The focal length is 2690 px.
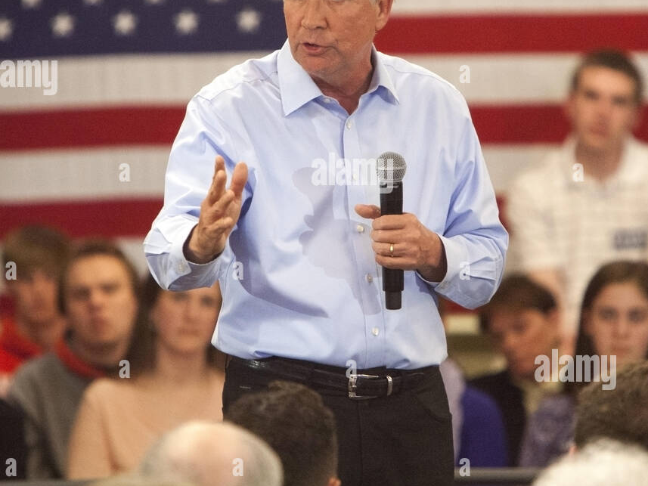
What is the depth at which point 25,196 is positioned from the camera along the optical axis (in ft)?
34.5

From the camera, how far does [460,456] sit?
799 centimetres

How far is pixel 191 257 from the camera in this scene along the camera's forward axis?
15.2 feet

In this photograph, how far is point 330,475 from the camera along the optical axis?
442 centimetres

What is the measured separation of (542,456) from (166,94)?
3.35 m

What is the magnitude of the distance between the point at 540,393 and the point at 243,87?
417cm

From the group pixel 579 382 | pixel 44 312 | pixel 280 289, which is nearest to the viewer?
pixel 280 289

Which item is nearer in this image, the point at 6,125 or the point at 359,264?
the point at 359,264

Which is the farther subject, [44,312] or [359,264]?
[44,312]

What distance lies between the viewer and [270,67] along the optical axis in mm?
5236

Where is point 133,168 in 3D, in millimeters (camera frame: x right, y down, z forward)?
(-738, -287, 10420)

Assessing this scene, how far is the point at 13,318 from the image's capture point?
935cm

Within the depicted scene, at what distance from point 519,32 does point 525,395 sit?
219 centimetres

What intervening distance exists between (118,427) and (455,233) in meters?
2.64

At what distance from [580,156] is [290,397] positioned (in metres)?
5.28

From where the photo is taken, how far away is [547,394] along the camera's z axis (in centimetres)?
821

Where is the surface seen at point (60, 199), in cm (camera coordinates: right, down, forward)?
(-103, -17, 1051)

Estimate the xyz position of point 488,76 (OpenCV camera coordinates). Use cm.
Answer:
(65, -65, 1053)

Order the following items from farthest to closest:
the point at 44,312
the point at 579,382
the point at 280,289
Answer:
1. the point at 44,312
2. the point at 579,382
3. the point at 280,289

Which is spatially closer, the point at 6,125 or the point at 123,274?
the point at 123,274

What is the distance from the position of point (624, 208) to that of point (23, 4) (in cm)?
250

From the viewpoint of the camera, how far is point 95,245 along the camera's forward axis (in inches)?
337

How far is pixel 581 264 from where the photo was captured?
943 cm
